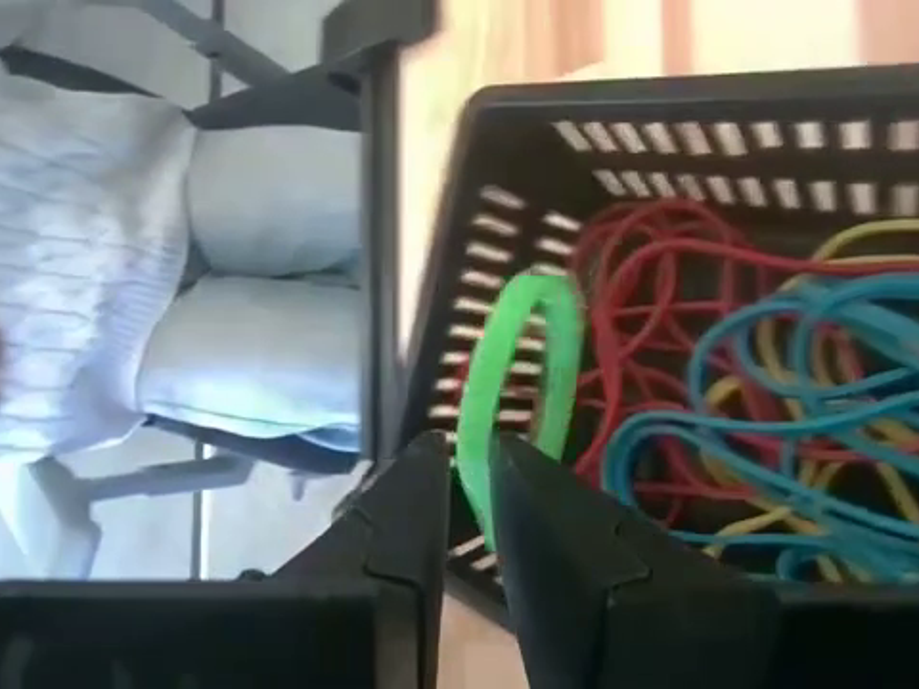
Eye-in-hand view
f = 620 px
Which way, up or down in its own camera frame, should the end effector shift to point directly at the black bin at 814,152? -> up
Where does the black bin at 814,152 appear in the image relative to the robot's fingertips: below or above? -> above
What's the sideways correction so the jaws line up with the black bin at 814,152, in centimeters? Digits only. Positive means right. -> 6.3
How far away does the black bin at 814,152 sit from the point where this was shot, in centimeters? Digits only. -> 11.2
